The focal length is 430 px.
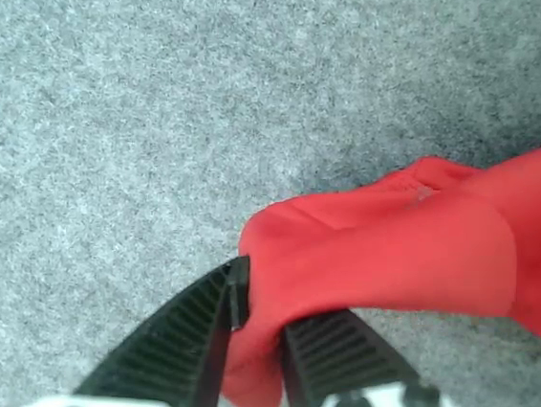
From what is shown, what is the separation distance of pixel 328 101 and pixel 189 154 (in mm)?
66

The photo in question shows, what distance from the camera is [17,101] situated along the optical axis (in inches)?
7.74

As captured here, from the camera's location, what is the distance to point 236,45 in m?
0.184

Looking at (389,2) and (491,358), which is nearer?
(389,2)

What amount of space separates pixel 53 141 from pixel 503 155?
19.9 cm

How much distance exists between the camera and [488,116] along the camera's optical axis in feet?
0.592

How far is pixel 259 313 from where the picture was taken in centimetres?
11.5

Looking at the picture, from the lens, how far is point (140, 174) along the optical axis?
0.198m

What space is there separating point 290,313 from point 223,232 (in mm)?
96

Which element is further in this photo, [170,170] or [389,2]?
[170,170]

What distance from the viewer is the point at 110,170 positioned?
199 mm

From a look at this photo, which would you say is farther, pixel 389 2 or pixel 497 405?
pixel 497 405

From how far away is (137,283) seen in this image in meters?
0.208

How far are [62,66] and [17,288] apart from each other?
0.356ft

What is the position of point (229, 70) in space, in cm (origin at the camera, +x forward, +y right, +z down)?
(18.6, -1.8, -5.8)

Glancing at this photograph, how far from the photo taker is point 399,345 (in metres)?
0.203

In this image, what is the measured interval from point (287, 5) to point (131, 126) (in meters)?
0.086

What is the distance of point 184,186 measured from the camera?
0.197 metres

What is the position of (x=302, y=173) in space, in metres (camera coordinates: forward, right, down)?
(0.192, 0.014, -0.013)

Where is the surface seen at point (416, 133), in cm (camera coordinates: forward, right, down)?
(18.4, 6.3, -3.0)

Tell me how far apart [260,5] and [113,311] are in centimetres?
15.6
